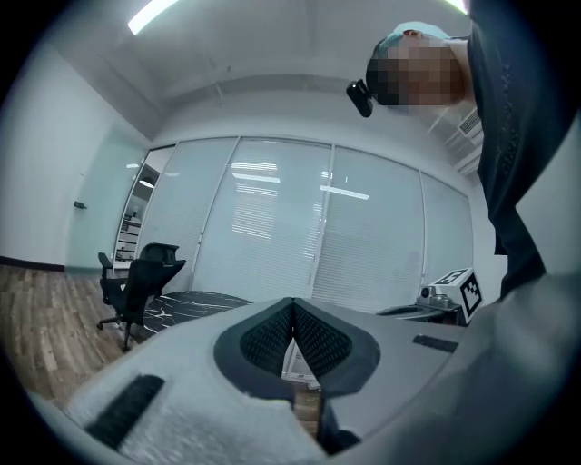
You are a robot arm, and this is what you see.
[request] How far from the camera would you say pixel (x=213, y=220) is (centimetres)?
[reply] 124
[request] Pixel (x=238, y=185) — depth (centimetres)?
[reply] 131
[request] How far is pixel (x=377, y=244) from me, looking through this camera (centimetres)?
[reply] 112
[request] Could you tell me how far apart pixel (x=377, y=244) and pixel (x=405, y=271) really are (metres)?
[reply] 0.40
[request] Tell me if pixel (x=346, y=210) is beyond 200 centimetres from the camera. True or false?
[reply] False
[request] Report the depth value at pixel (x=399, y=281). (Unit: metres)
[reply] 1.03
